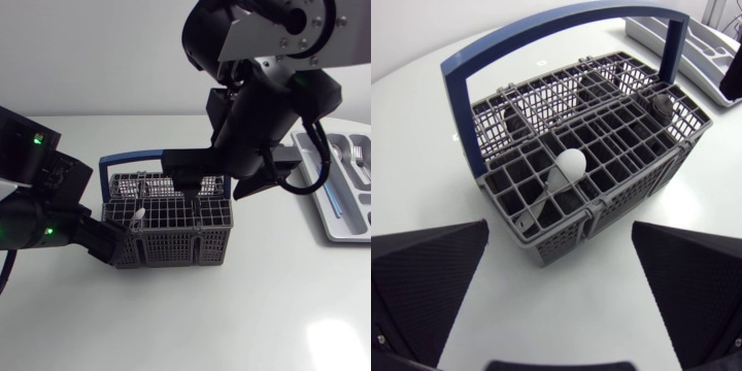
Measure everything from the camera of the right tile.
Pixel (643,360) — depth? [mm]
191 millimeters
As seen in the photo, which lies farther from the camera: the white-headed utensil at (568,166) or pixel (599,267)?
pixel (599,267)
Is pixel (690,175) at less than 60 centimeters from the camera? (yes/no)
yes
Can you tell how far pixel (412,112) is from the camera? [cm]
37.8 centimeters
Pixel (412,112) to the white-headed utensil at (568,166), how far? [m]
0.381 meters
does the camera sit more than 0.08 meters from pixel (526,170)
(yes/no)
yes
